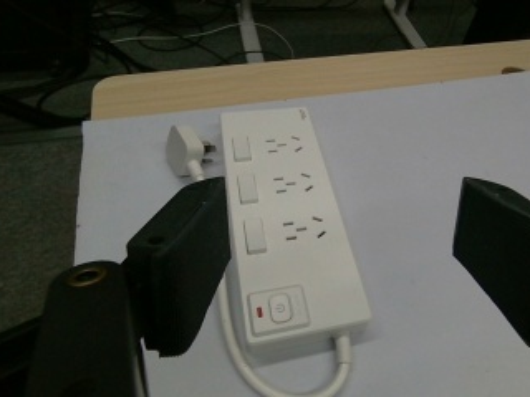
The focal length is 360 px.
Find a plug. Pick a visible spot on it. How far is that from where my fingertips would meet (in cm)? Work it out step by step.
Where the fingertips would meet: pixel (352, 219), depth ≈ 11.2 cm
Plug: pixel (186, 149), depth ≈ 29.6 cm
Ahead = object depth - fingertip depth = 29.6 - 11.2 = 18.4 cm
Right of the fingertips ≈ -11.9 cm
Down from the fingertips ≈ -4.7 cm
Distance = sqrt(ahead^2 + right^2 + down^2) = sqrt(18.4^2 + (-11.9)^2 + (-4.7)^2) = 22.4 cm
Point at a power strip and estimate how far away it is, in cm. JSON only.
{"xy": [298, 301], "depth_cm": 23.9}
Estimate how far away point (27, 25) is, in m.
1.15
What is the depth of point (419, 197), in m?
0.33
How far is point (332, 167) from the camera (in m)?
0.34
